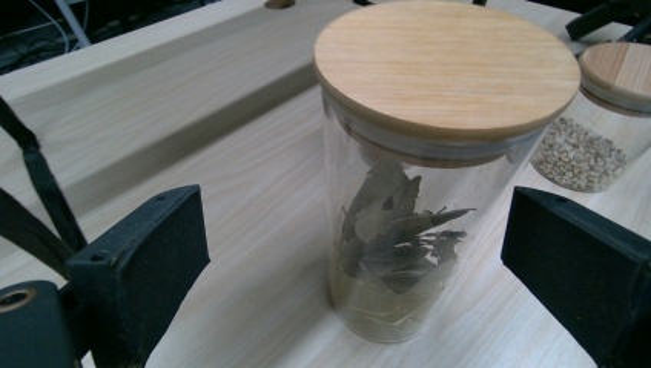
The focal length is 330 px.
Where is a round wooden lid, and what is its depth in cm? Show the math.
Position in the image: (446, 72)
Endpoints: (317, 72), (578, 72)
Apparent size = 578 - 317 = 261 px
Real size: about 6.3 cm
Depth = focal length * real size / apparent size = 330 * 6.3 / 261 = 8.0 cm
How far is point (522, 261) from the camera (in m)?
0.09
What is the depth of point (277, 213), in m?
0.25
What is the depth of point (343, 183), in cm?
10.8
